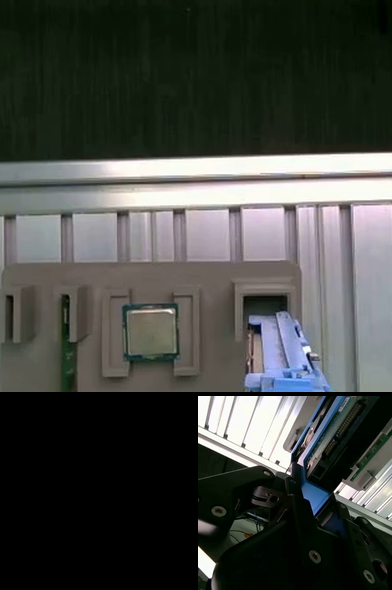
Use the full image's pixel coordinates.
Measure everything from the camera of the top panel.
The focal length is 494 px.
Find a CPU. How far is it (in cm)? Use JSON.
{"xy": [149, 332], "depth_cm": 32.4}
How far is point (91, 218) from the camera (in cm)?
34.6
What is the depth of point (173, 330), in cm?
32.5
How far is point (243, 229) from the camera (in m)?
0.35
